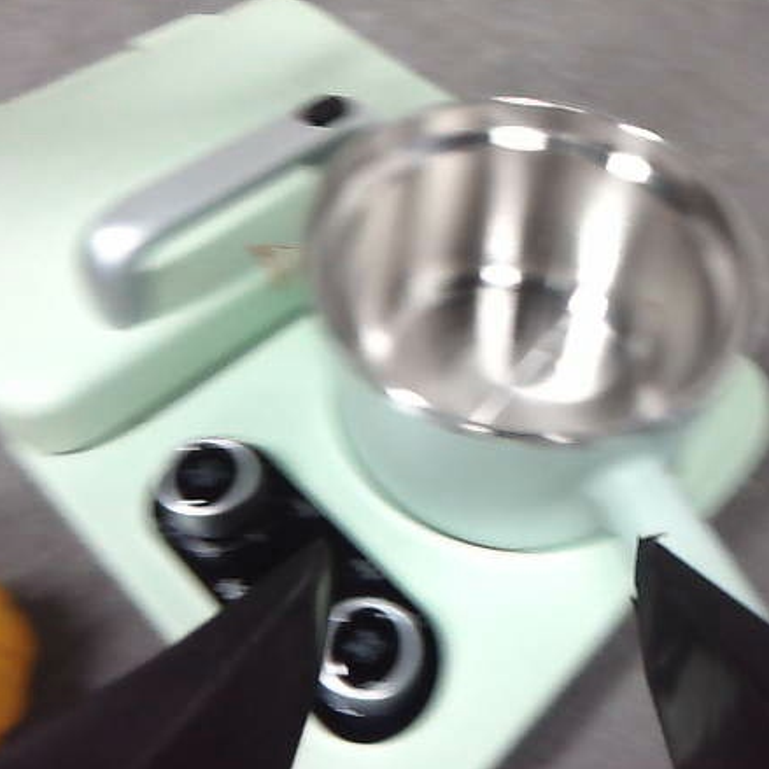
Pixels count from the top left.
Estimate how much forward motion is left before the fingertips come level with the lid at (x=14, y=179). about 0.248 meters
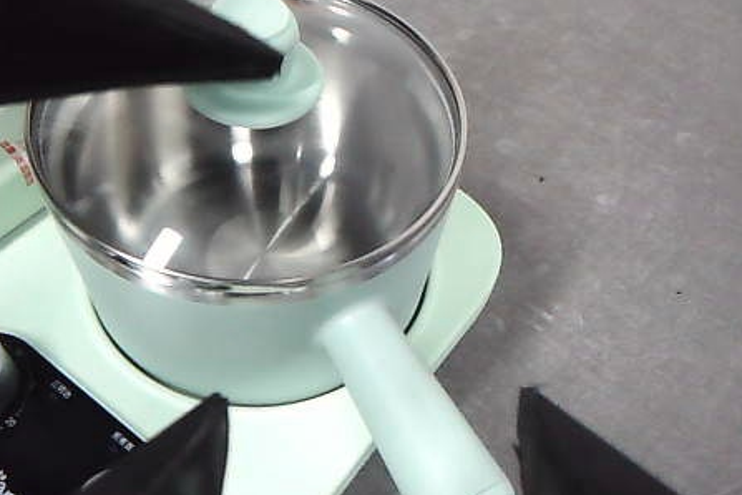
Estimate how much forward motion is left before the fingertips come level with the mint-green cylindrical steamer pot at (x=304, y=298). about 0.113 meters
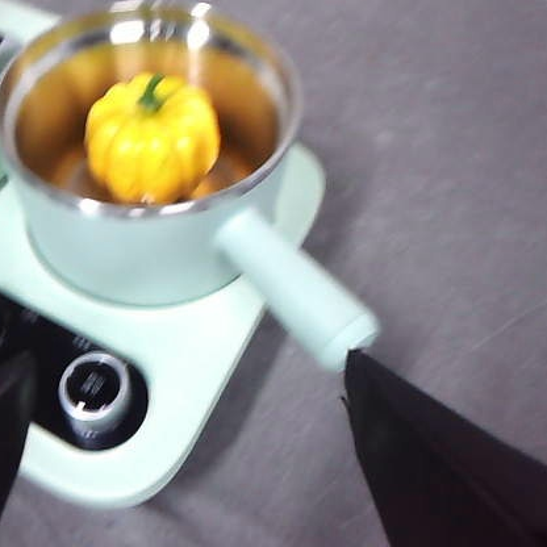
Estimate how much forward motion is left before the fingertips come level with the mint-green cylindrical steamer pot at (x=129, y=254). about 0.159 meters
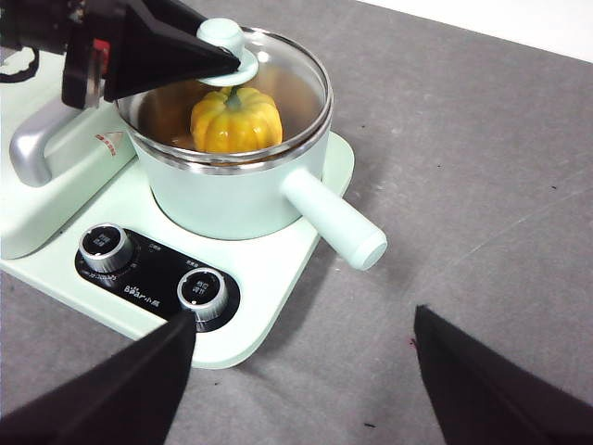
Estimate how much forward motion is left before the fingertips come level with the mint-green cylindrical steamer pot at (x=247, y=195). about 0.179 meters
